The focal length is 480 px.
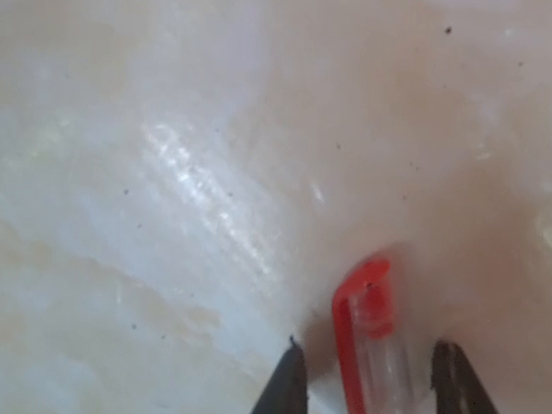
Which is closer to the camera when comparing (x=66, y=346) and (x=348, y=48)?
(x=348, y=48)

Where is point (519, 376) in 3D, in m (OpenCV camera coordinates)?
(0.050, 0.032, 0.097)

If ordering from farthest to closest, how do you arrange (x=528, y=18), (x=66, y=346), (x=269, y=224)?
(x=66, y=346) → (x=269, y=224) → (x=528, y=18)

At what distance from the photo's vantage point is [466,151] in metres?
0.083

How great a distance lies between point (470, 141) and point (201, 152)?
0.169 ft

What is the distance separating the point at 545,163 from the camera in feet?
0.261

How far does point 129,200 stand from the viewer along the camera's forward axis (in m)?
0.105

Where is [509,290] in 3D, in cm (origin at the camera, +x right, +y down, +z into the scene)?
(4.6, 1.5, 9.1)

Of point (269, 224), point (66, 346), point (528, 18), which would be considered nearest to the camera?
point (528, 18)

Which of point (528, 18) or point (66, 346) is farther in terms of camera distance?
point (66, 346)

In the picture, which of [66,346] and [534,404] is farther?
[66,346]

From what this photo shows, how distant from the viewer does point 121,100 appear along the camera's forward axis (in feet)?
0.317

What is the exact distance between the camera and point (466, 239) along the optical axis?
3.51 inches

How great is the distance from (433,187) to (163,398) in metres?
0.075

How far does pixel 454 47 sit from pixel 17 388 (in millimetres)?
119

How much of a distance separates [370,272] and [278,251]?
1.9 centimetres

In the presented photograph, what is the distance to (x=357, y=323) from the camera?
99 millimetres

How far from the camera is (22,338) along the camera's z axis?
0.409 ft

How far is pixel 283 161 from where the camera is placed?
9.3 cm

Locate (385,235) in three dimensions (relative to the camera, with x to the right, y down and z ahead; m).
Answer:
(0.022, 0.005, 0.093)

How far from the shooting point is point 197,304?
0.110 meters

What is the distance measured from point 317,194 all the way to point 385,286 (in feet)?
0.071

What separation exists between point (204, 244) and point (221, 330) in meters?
0.018
